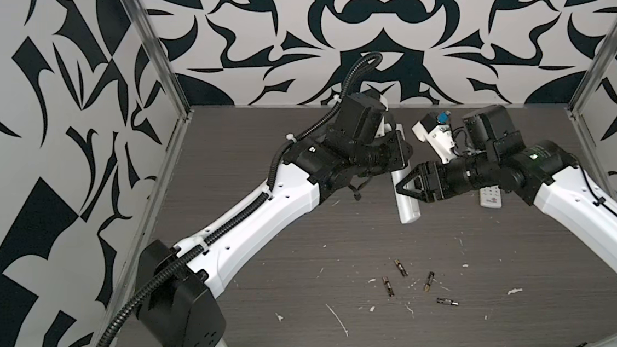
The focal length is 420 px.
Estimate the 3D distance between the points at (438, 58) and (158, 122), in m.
0.786
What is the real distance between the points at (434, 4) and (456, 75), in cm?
24.3
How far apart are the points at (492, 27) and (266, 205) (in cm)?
83.3
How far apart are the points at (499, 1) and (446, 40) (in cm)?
16.0
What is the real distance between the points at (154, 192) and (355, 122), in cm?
77.6
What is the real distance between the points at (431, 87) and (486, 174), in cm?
64.2
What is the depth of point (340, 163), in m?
0.558
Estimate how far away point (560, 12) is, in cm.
105.1
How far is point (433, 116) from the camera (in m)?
0.703
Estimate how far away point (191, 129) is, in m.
1.214
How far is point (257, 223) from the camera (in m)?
0.487
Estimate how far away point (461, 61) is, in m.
1.172
